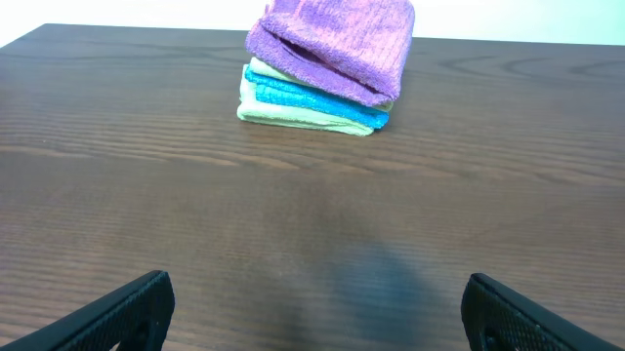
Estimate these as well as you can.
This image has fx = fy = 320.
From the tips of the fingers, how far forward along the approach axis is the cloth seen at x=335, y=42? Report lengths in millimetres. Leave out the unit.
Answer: 265
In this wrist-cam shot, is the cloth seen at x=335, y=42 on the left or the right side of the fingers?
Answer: right
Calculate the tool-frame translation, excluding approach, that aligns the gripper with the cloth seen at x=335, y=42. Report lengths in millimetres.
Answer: right 20, up 54
